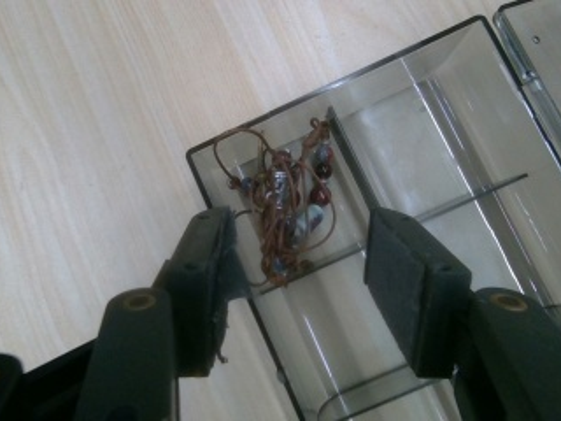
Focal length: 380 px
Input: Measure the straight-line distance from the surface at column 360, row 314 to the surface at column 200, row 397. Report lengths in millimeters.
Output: Somewhere around 87 millimeters.
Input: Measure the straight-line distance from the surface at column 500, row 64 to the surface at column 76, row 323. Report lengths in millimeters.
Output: Somewhere around 241 millimeters.
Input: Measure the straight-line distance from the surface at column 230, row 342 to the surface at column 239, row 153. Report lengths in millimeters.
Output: Somewhere around 91 millimeters.
